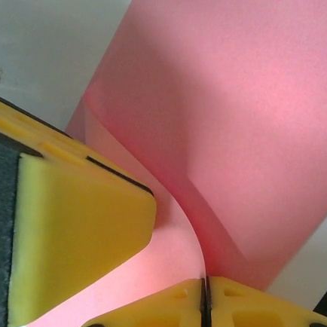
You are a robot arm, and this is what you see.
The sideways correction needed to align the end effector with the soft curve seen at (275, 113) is 2.0 centimetres right.
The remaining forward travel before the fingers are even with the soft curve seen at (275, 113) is 1.9 centimetres.
